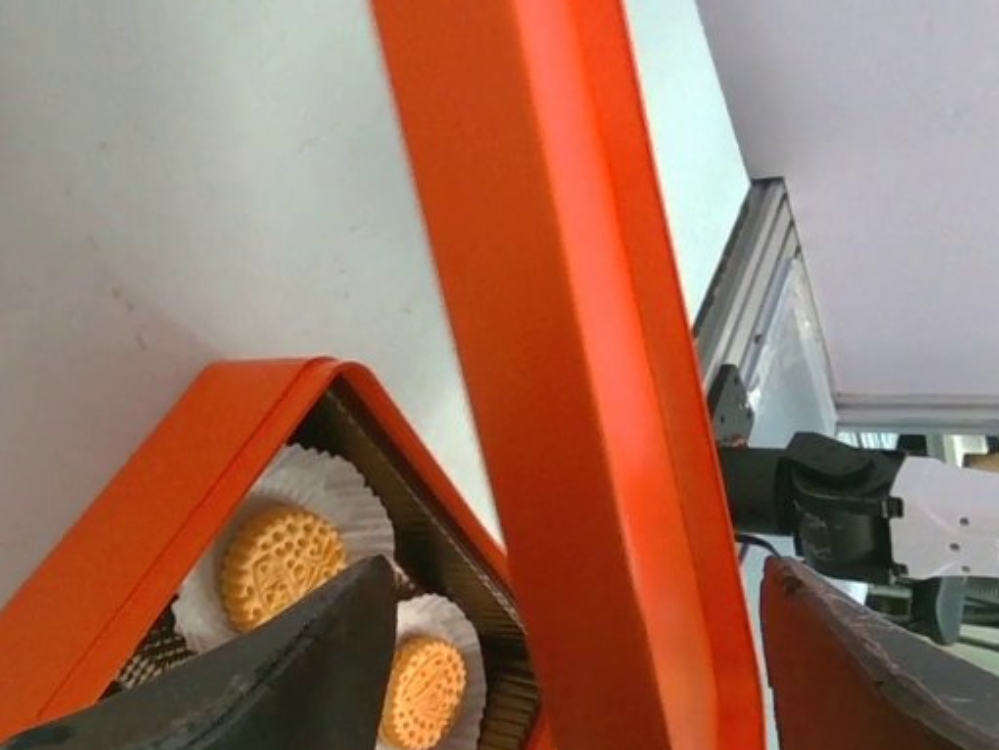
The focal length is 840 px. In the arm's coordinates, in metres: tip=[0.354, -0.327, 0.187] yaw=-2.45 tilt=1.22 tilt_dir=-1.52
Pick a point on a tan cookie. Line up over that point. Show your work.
Tan cookie: pixel (283, 561)
Spot straight below the gripper: (126, 528)
Gap right in the picture: about 0.065 m
Gap up in the picture: about -0.017 m
Picture right, in the arm's axes = (cos(yaw), sin(yaw)) = (cos(-2.45), sin(-2.45)) = (-0.770, -0.638)
Picture up, in the arm's axes = (-sin(yaw), cos(yaw)) = (0.638, -0.770)
Move = gap right * picture right + gap up * picture up = 0.065 * (-0.770, -0.638) + (-0.017) * (0.638, -0.770) = (-0.061, -0.028) m
Target = tip + move = (0.354, -0.327) + (-0.061, -0.028) = (0.293, -0.355) m
Length of the move = sqrt((-0.061)^2 + (-0.028)^2) = 0.067 m
Lined up before the move (within 0.02 m)? 0.067 >= 0.02, so no
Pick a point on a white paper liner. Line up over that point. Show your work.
White paper liner: pixel (312, 482)
Spot straight below the gripper: (126, 528)
Gap right in the picture: about 0.076 m
Gap up in the picture: about 0.009 m
Picture right, in the arm's axes = (cos(yaw), sin(yaw)) = (cos(-2.45), sin(-2.45)) = (-0.770, -0.638)
Picture up, in the arm's axes = (-sin(yaw), cos(yaw)) = (0.638, -0.770)
Move = gap right * picture right + gap up * picture up = 0.076 * (-0.770, -0.638) + 0.009 * (0.638, -0.770) = (-0.053, -0.055) m
Target = tip + move = (0.354, -0.327) + (-0.053, -0.055) = (0.301, -0.382) m
Length of the move = sqrt((-0.053)^2 + (-0.055)^2) = 0.076 m
Lined up before the move (within 0.02 m)? 0.076 >= 0.02, so no
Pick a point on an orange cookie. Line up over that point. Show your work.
Orange cookie: pixel (426, 670)
Spot straight below the gripper: (126, 528)
Gap right in the picture: about 0.139 m
Gap up in the picture: about -0.074 m
Picture right, in the arm's axes = (cos(yaw), sin(yaw)) = (cos(-2.45), sin(-2.45)) = (-0.770, -0.638)
Picture up, in the arm's axes = (-sin(yaw), cos(yaw)) = (0.638, -0.770)
Move = gap right * picture right + gap up * picture up = 0.139 * (-0.770, -0.638) + (-0.074) * (0.638, -0.770) = (-0.154, -0.032) m
Target = tip + move = (0.354, -0.327) + (-0.154, -0.032) = (0.200, -0.359) m
Length of the move = sqrt((-0.154)^2 + (-0.032)^2) = 0.157 m
Lined up before the move (within 0.02 m)? 0.157 >= 0.02, so no
